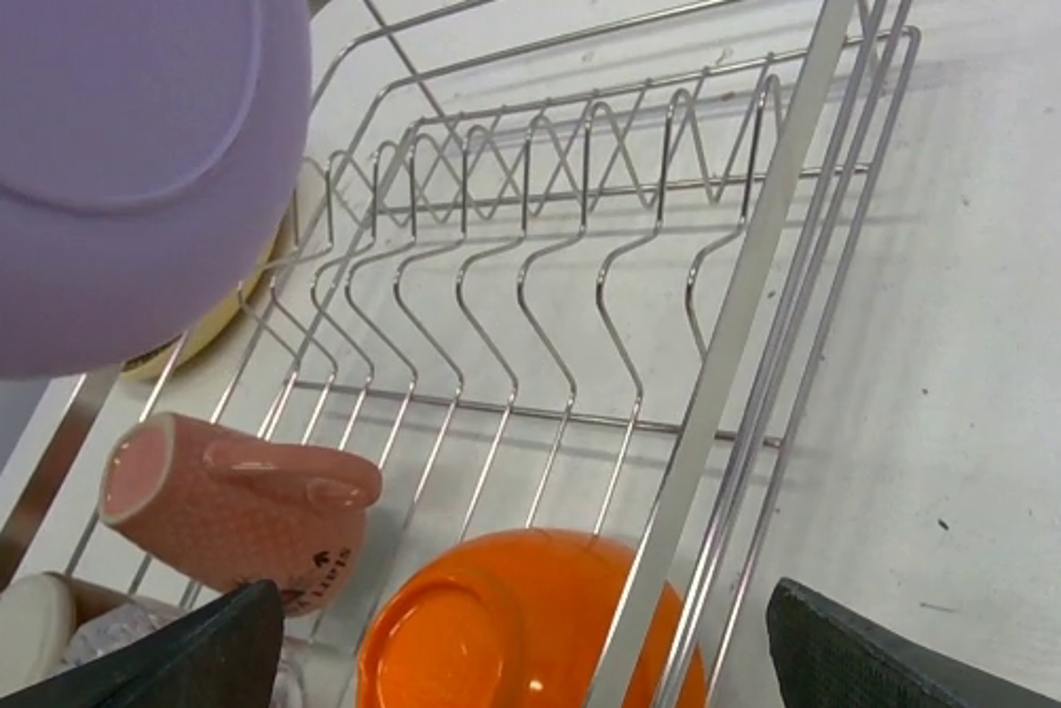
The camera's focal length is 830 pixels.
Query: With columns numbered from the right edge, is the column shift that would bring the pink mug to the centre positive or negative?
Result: negative
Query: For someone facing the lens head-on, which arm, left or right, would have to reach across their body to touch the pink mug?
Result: left
